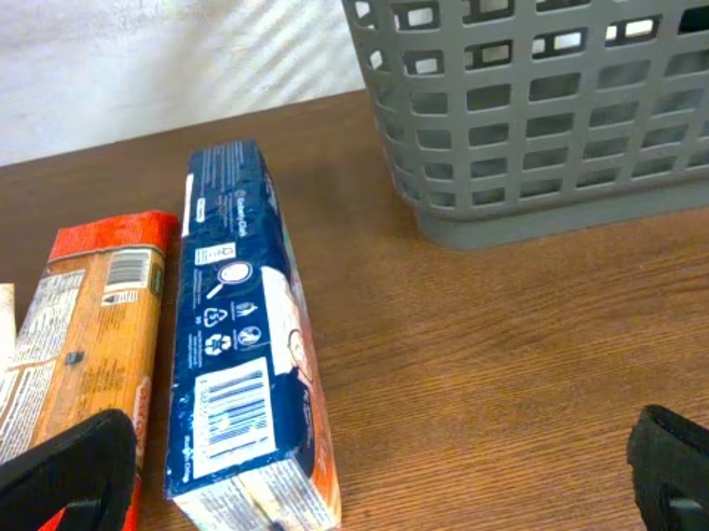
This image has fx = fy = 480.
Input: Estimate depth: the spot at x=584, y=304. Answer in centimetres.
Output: Somewhere near 28.7cm.
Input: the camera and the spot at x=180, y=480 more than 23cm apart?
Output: No
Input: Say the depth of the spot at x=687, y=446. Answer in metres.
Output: 0.068m, roughly.
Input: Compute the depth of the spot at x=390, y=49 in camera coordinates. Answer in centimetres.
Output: It's 23.6cm away.
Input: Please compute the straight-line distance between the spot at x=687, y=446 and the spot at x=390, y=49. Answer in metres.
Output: About 0.217m.
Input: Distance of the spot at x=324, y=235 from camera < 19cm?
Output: No
